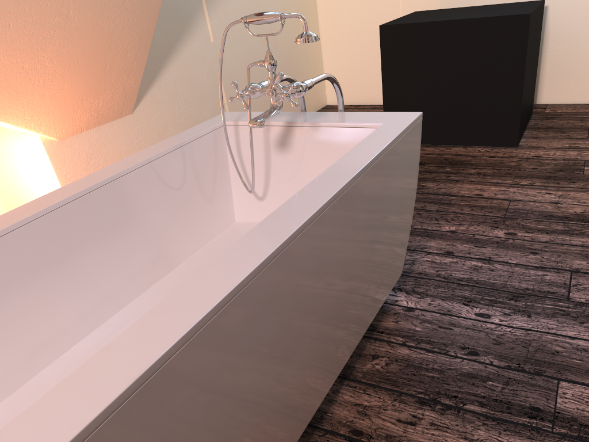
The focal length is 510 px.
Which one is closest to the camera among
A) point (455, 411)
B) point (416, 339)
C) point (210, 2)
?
point (455, 411)

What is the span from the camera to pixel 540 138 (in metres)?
3.30

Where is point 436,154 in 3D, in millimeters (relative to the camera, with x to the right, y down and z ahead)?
(912, -558, 3277)

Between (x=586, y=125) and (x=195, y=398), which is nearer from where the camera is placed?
(x=195, y=398)

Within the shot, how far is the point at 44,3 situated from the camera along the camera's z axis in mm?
1810

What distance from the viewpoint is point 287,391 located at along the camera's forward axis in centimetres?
113

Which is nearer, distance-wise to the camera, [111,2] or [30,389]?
[30,389]

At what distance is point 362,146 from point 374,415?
76cm

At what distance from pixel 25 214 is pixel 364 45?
12.5 feet

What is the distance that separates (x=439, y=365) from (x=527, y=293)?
51 centimetres

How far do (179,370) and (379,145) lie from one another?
3.01 feet

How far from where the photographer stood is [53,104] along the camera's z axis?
2.21 meters

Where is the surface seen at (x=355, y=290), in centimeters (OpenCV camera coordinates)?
(17, 14, 141)

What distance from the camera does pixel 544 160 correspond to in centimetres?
297

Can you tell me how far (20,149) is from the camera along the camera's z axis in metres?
2.45

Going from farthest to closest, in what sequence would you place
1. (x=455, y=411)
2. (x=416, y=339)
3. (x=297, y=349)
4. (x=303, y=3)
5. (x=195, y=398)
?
(x=303, y=3), (x=416, y=339), (x=455, y=411), (x=297, y=349), (x=195, y=398)

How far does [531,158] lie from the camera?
3.01 metres

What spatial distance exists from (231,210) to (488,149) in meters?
2.00

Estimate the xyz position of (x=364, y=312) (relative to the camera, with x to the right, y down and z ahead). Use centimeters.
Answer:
(21, 21, 154)

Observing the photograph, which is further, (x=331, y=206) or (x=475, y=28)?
(x=475, y=28)

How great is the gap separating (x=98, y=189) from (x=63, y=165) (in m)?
1.18

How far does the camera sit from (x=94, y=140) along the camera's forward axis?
8.50 feet

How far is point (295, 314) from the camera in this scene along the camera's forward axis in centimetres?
108
